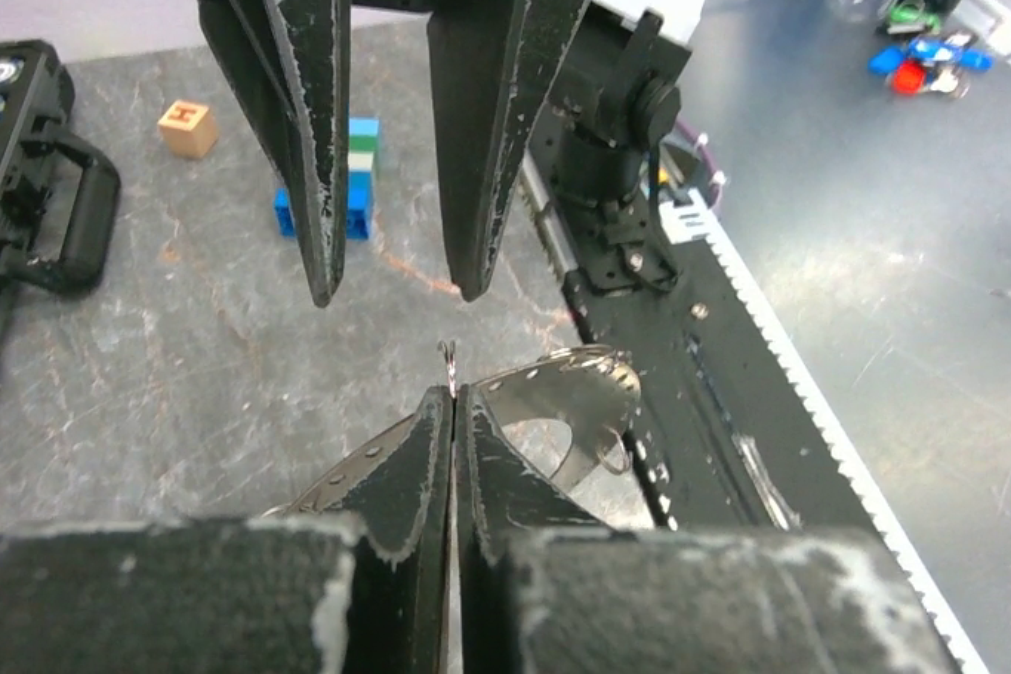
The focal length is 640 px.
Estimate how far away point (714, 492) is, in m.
0.368
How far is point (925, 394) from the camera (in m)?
0.406
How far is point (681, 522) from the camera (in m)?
0.360
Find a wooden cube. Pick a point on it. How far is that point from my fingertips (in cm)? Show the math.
Where the fingertips would meet: pixel (454, 401), depth ≈ 14.9 cm
Wooden cube: pixel (188, 129), depth ≈ 49.3 cm
Ahead = object depth − fingertip depth = 49.3 − 14.9 = 34.4 cm
Right of the fingertips ≈ -21.0 cm
Down from the fingertips ≈ -16.6 cm
Total distance = √(ahead² + right² + down²) = √(34.4² + (-21.0)² + (-16.6)²) = 43.6 cm
